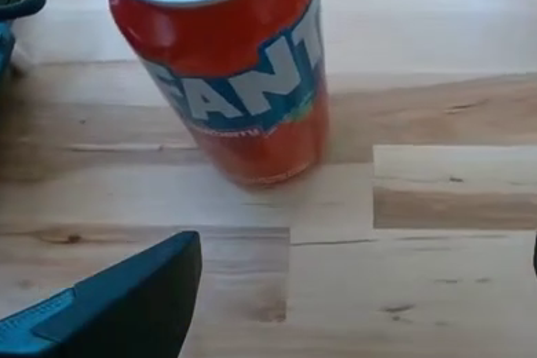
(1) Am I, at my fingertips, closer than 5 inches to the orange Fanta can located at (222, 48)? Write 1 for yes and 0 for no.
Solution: 1
